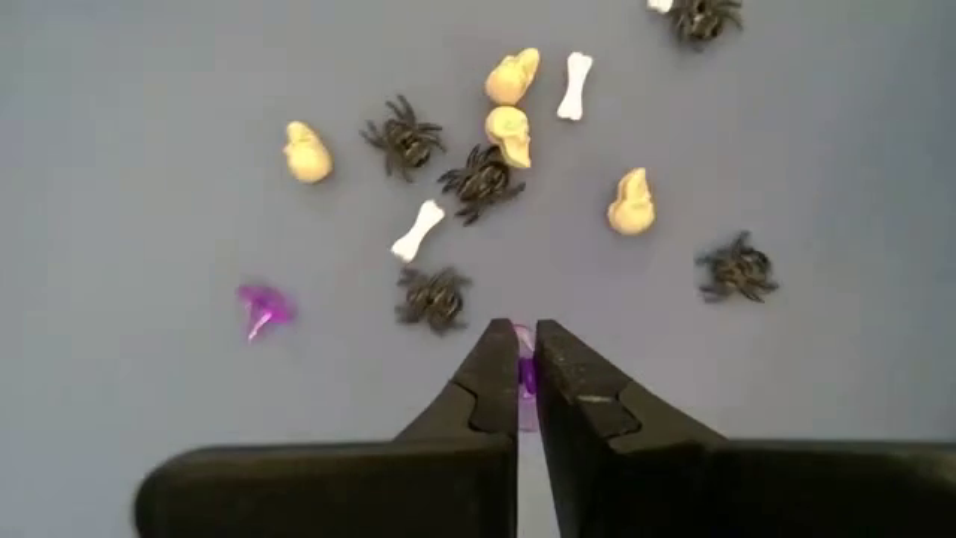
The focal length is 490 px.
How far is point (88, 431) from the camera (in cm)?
20.8
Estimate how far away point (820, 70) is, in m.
0.186
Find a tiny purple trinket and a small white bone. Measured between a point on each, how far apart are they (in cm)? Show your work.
Tiny purple trinket: pixel (271, 308), depth ≈ 19.9 cm
Small white bone: pixel (578, 62), depth ≈ 18.6 cm
Gap in the image plane ≈ 15.7 cm
Depth gap = 19.9 − 18.6 = 1.3 cm
Distance = √(gap in the image plane² + depth gap²) = √(15.7² + 1.3²) = 15.8 cm
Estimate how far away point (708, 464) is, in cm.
3.9
